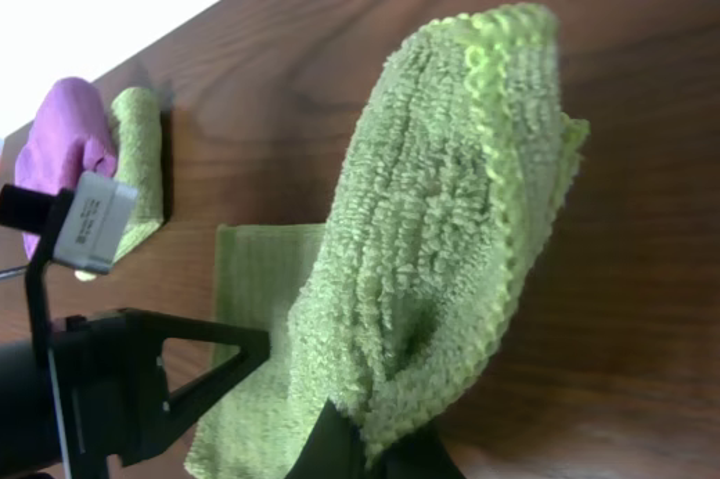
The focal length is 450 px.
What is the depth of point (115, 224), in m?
0.20
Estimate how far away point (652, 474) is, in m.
0.14
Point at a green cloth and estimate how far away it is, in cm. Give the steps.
Position in the image: (135, 116)
Opposite edges: (133, 87), (140, 242)
Size in pixels = sqrt((140 - 133)^2 + (242 - 87)^2) = 155 px
Physical size ≈ 13.2 cm
Distance = focal length * physical size / size in pixels = 450 * 13.2 / 155 = 38.3 cm
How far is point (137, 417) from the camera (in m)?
0.19
